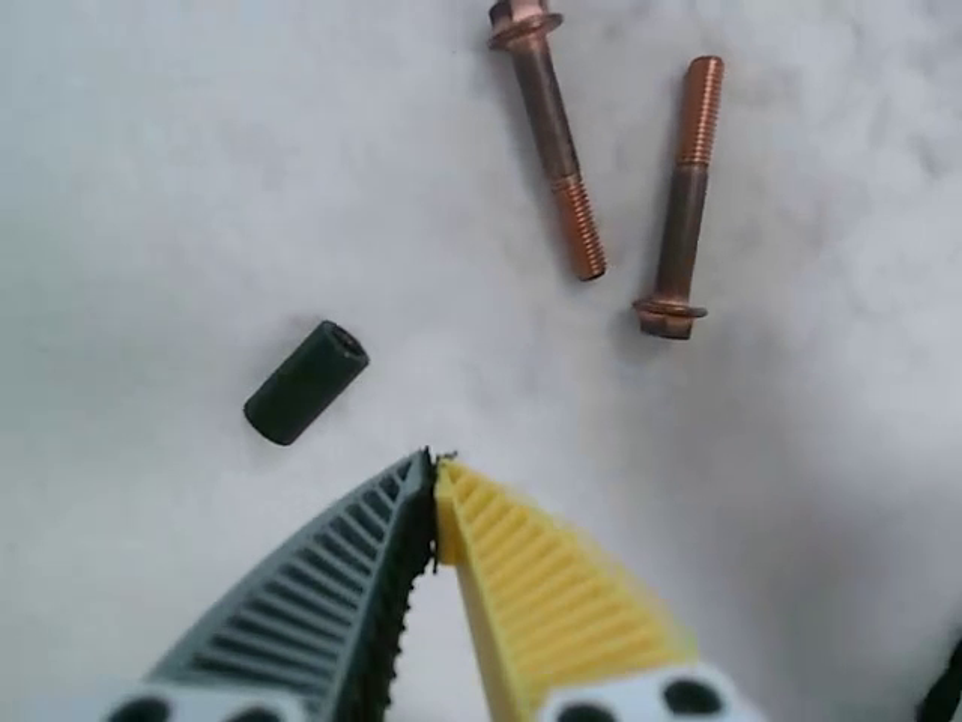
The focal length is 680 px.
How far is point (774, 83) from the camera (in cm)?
19.5
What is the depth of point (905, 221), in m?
0.20
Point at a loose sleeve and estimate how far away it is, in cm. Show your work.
Location: (304, 384)
Opposite edges: (258, 433), (352, 335)
Size in the image = sqrt((352 - 258)^2 + (433 - 335)^2) = 136 px
Actual size ≈ 3.9 cm
Depth = focal length * actual size / size in the image = 680 * 3.9 / 136 = 19.5 cm
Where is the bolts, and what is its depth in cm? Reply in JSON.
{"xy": [547, 134], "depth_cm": 18.8}
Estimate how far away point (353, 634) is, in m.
0.08
